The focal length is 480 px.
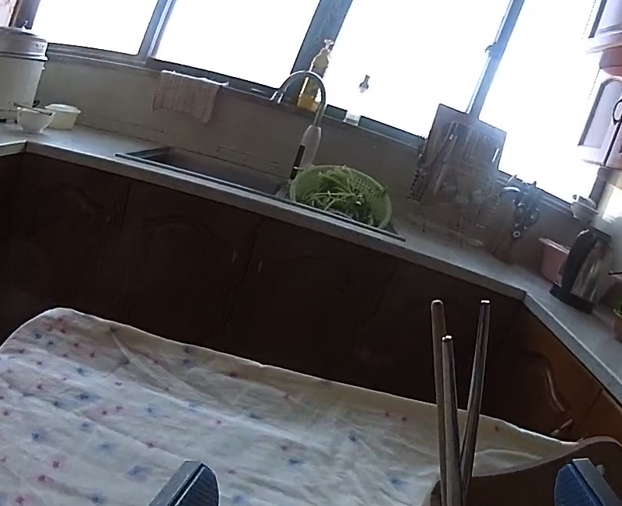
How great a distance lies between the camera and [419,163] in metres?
1.535

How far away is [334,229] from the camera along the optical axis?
1181 mm

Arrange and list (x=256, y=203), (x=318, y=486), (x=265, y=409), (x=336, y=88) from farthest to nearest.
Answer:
(x=336, y=88) > (x=256, y=203) > (x=265, y=409) > (x=318, y=486)

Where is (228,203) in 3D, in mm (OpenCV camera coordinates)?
(-202, -124, 1170)

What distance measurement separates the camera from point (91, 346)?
44.1 centimetres

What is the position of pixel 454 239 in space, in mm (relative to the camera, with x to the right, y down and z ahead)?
(481, -53, 1580)

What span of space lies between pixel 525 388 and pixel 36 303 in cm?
135.3

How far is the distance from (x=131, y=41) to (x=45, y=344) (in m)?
1.739

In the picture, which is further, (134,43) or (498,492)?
(134,43)

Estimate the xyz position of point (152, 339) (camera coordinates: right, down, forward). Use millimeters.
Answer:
(-166, 83, 472)

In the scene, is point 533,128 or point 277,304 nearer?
point 277,304

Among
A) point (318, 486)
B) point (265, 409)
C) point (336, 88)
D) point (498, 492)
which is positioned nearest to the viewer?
point (498, 492)

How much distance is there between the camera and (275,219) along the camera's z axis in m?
1.177

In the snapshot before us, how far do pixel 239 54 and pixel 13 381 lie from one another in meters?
1.694

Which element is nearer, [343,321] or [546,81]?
[343,321]

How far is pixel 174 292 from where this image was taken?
4.053 feet

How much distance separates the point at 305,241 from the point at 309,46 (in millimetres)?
970

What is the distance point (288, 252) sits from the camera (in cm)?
119.9

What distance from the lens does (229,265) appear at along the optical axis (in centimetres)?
121.3

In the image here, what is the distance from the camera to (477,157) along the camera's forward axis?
1.500 meters

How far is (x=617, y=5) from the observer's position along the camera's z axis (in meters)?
1.354

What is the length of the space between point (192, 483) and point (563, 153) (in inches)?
82.43

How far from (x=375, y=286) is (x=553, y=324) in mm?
454
